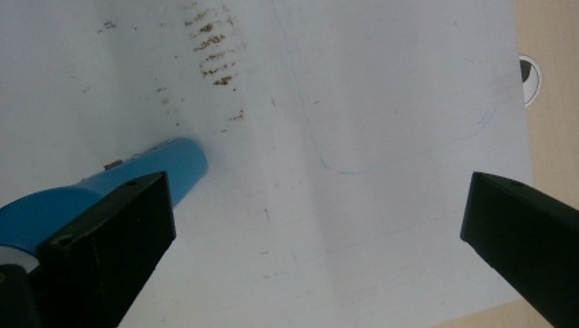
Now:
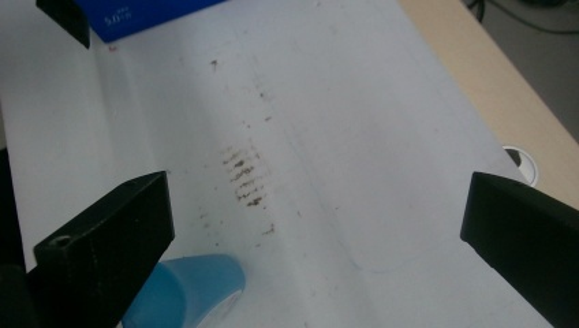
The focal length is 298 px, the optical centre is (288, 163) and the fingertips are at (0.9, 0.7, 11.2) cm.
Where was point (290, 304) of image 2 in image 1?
[252, 190]
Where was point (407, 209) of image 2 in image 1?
[392, 114]
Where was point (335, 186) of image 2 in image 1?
[319, 76]
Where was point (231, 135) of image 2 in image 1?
out of view
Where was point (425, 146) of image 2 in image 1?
[435, 44]
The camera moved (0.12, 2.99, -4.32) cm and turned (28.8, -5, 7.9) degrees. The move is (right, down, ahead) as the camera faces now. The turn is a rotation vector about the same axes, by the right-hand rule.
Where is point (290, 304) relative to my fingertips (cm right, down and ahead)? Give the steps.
Match in image 1: (252, 190)
Lens distortion: small
With the camera's turn undone = (252, 190) rotated by (-28.8, 5, -7.9) degrees = (291, 367)
Parallax in y = 367 - 304 = 63 px
Pixels from centre = 367 - 163 = 204 px
Depth = (focal length · move down - pixels from centre · move ahead) / parallax = (298 · 2.99 - 204 · (-4.32)) / 63 = (891.02 - (-881.28)) / 63 = 1772.3 / 63 = 28.1 cm
Right of the camera = (x - centre x) · depth / focal length = (290 - 288) · 28.1 / 298 = 0.2 cm
Down from the camera = (y - centre y) · depth / focal length = (304 - 163) · 28.1 / 298 = 13.3 cm
Offset = (right, down, depth) - fingertips = (0.2, 13.3, 28.1) - (0.9, 0.7, 11.2) = (-0.7, 12.6, 16.9) cm
Between the fingers? no
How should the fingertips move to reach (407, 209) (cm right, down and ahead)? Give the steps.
Match in image 1: (392, 114)
Lens distortion: small
With the camera's turn undone = (392, 114) rotated by (-28.8, 5, -7.9) degrees = (429, 251)
Parallax in y = 251 - 209 = 42 px
Pixels from centre = 251 - 163 = 88 px
Depth = (focal length · move down - pixels from centre · move ahead) / parallax = (298 · 2.99 - 88 · (-4.32)) / 42 = (891.02 - (-380.16)) / 42 = 1271.18 / 42 = 30.3 cm
Right of the camera = (x - centre x) · depth / focal length = (407 - 288) · 30.3 / 298 = 12.1 cm
Down from the camera = (y - centre y) · depth / focal length = (209 - 163) · 30.3 / 298 = 4.7 cm
Offset = (right, down, depth) - fingertips = (12.1, 4.7, 30.3) - (0.9, 0.7, 11.2) = (11.2, 4.0, 19.1) cm
Between the fingers? no
